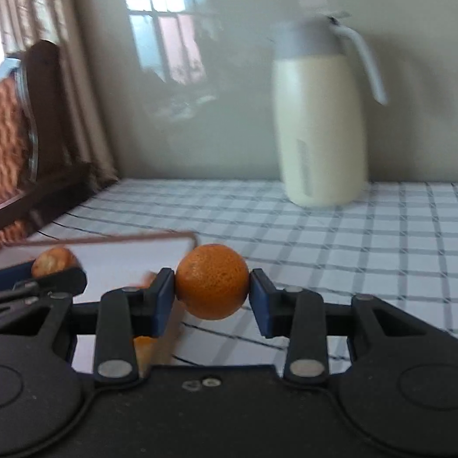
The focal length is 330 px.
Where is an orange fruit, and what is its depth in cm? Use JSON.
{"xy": [214, 273], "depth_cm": 12.2}
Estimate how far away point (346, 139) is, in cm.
40.8
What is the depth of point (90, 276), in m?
0.398
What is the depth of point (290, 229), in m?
0.423
